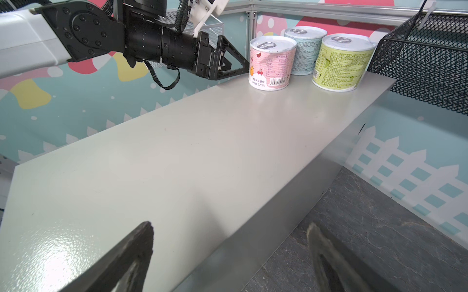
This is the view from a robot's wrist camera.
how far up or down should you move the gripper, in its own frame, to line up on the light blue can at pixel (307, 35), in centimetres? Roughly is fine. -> Go 11 centimetres up.
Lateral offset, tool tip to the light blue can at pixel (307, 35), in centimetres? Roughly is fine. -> Probably 14 centimetres right.
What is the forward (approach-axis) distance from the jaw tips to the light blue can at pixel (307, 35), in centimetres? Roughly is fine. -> 27 centimetres ahead.
